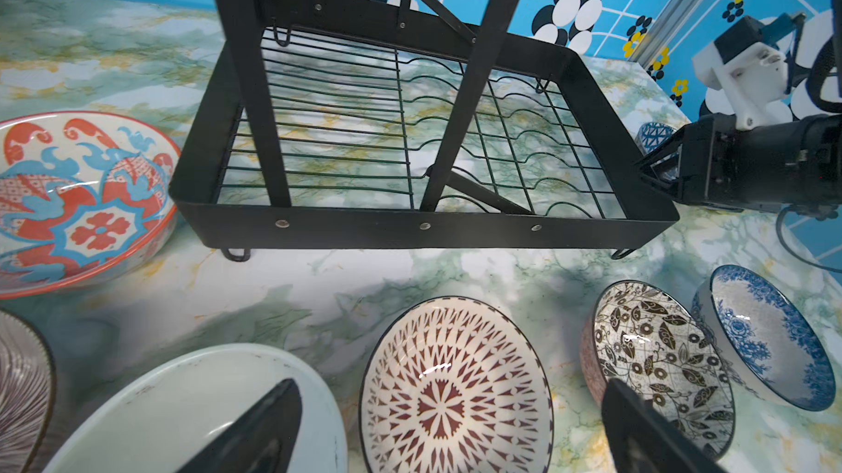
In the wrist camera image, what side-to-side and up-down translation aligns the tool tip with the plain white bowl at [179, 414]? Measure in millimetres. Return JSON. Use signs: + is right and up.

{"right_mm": -149, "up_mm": -81}

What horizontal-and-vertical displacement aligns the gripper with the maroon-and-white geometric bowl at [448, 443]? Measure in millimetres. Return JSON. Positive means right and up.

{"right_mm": 2, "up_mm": -136}

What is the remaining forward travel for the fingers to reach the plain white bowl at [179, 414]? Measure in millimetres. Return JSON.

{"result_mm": 46}

